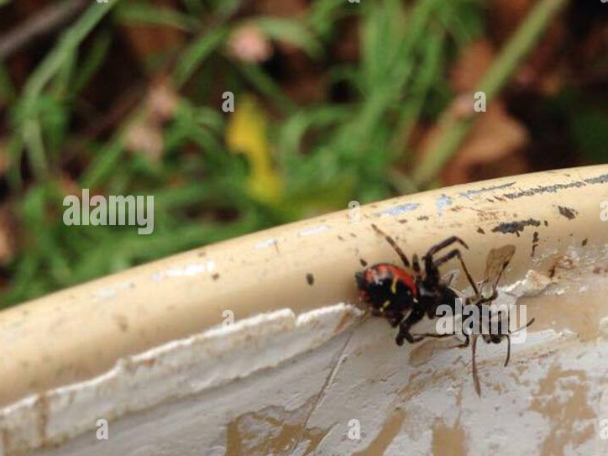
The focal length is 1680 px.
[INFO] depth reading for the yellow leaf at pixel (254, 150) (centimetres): 29
